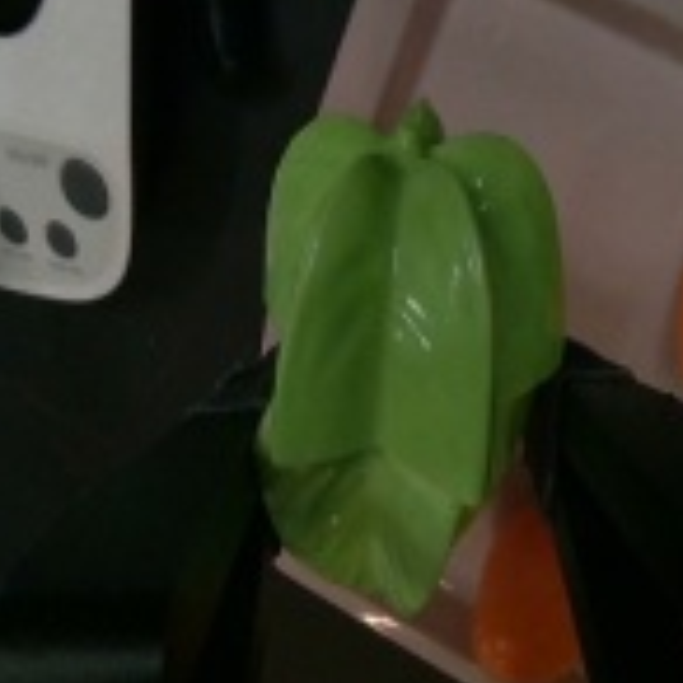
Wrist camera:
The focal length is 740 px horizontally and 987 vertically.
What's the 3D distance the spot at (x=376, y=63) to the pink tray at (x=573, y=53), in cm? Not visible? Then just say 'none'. About 4.3 centimetres.
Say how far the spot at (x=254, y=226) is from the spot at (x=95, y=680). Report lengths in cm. About 12.7 centimetres.
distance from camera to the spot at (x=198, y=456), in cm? About 10.1 centimetres.
